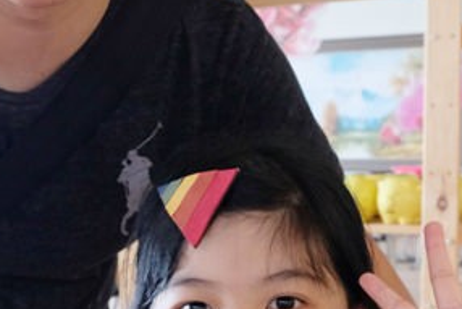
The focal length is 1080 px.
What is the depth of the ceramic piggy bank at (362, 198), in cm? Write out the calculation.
Endpoints: (363, 172), (366, 224)
Actual size ≈ 17.3 cm
Size in the image = √((366 - 363)² + (224 - 172)²) = 52 px
Depth = focal length · actual size / size in the image = 1080 · 17.3 / 52 = 359.3 cm
